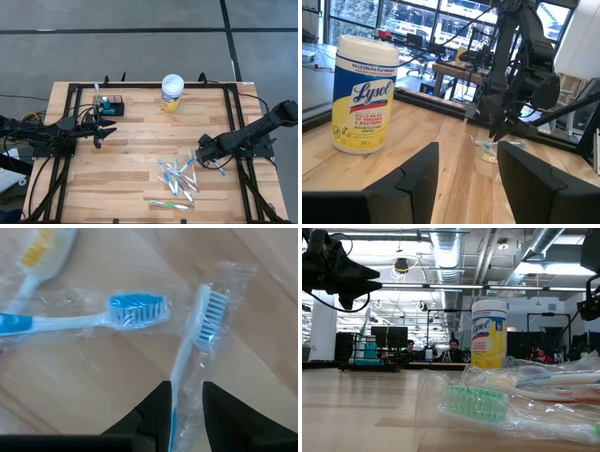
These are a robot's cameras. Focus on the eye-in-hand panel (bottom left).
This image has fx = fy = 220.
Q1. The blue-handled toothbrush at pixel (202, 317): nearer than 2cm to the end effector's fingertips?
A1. No

